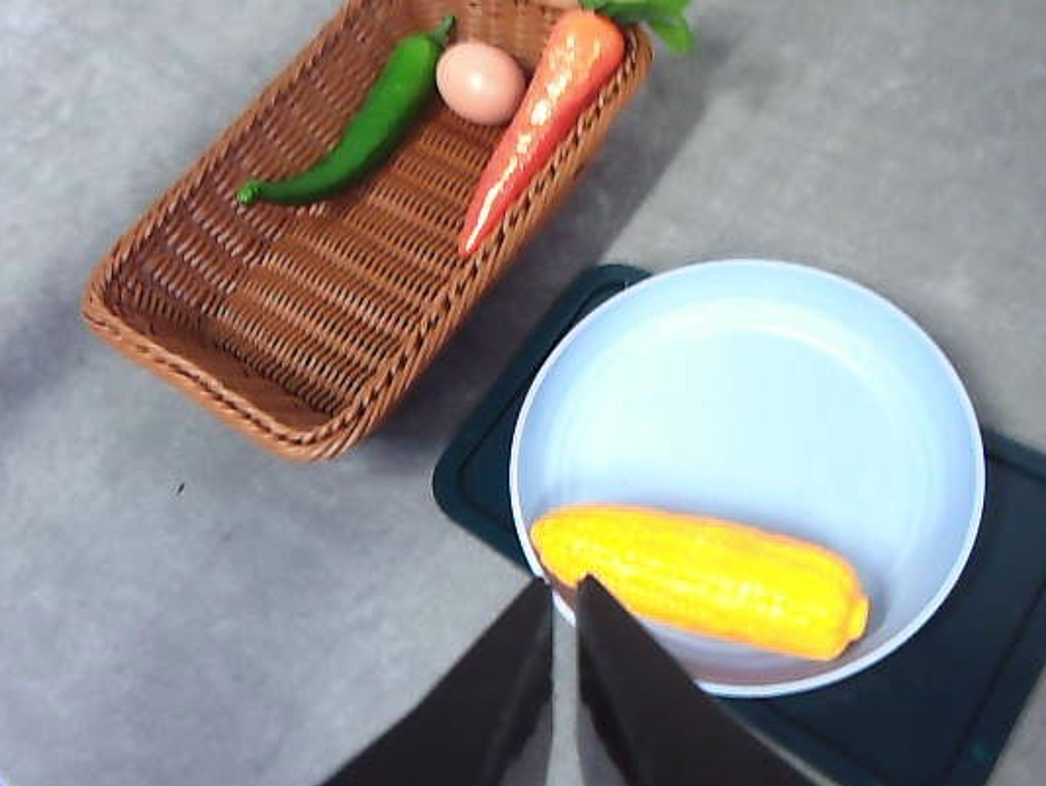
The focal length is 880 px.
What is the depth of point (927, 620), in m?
0.339
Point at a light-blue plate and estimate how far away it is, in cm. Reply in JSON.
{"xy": [760, 394], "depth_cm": 41.9}
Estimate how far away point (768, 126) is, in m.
0.501
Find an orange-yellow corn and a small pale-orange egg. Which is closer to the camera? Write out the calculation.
Orange-yellow corn: pixel (702, 579), depth: about 34.3 cm
Small pale-orange egg: pixel (482, 83), depth: about 49.8 cm
Comparison: 34.3 < 49.8
Answer: orange-yellow corn
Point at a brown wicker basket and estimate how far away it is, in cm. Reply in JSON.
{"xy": [214, 314], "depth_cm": 50.6}
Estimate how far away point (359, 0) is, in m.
0.523
